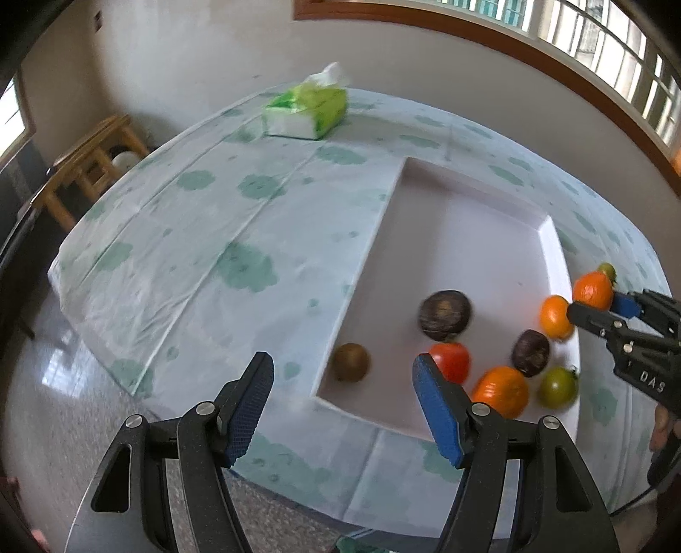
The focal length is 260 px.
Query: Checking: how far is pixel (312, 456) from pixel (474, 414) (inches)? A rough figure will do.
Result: 5
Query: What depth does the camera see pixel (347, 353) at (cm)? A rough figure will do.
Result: 16
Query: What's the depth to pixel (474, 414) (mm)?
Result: 69
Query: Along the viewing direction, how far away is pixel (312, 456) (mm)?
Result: 145
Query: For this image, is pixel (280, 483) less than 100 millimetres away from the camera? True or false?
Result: false
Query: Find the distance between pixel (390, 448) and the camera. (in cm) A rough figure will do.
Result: 15
